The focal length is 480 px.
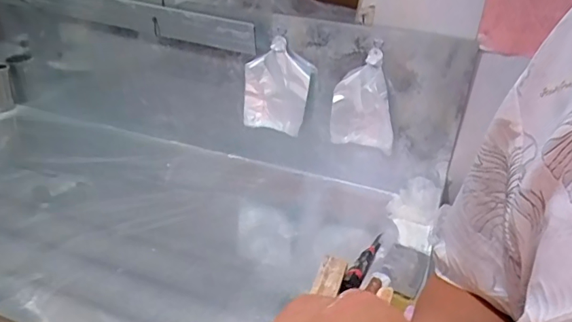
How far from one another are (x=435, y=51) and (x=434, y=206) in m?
0.43

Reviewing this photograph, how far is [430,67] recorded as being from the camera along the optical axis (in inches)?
53.66

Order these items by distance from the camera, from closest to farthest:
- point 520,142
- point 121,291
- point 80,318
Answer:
point 520,142, point 80,318, point 121,291

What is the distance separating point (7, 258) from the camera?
1007mm

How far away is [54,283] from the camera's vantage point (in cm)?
95.4

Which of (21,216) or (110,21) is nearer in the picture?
(21,216)

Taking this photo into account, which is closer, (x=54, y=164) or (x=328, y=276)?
(x=328, y=276)

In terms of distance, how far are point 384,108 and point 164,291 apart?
77.7 cm

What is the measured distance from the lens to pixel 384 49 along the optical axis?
4.224 ft

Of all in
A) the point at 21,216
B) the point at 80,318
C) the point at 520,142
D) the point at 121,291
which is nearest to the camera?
the point at 520,142

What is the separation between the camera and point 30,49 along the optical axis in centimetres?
182.9

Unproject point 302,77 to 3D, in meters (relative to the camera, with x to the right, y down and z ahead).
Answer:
(0.051, -0.253, 1.452)

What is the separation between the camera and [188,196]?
1369mm

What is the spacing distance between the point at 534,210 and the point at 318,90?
3.923 feet

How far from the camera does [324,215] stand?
1456 millimetres

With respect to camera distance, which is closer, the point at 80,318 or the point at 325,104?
the point at 80,318

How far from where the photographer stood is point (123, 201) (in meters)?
1.30

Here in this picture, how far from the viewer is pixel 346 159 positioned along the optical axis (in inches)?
57.61

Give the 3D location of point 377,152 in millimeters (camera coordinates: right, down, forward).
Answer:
(277, -26, 1448)

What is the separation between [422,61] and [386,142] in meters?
0.25

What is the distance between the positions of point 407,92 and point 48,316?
1043 mm

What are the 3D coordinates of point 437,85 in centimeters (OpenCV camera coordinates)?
(44.3, -22.2, 139.9)

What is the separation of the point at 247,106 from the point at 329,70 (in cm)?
29.0
